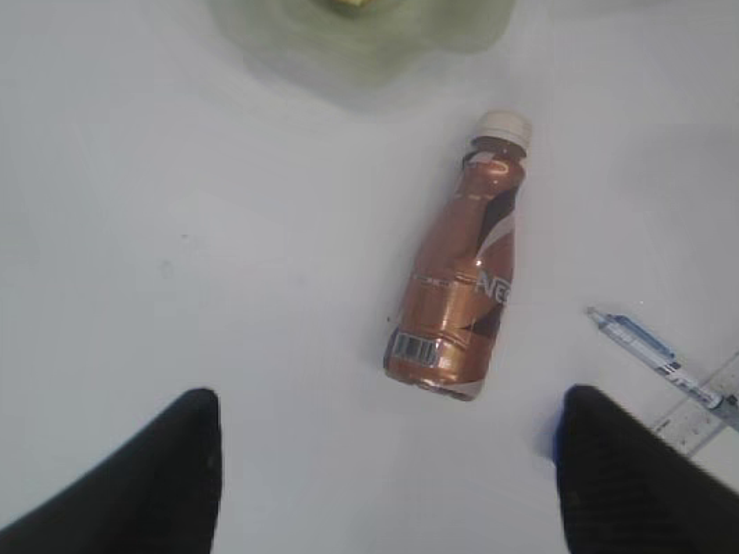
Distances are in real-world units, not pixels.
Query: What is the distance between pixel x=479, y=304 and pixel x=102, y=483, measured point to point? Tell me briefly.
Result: Straight line: 11.5 inches.
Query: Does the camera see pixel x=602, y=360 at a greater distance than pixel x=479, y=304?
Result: yes
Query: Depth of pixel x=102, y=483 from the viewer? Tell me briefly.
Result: Pixel x=102, y=483 sits about 3.4 inches away.
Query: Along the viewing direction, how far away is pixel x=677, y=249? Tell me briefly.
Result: Depth: 16.9 inches.
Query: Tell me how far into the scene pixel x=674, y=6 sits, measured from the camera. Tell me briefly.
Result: The depth is 17.3 inches.
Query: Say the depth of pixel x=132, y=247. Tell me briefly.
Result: That's 16.1 inches.
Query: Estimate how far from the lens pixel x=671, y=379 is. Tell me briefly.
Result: Looks like 16.5 inches.
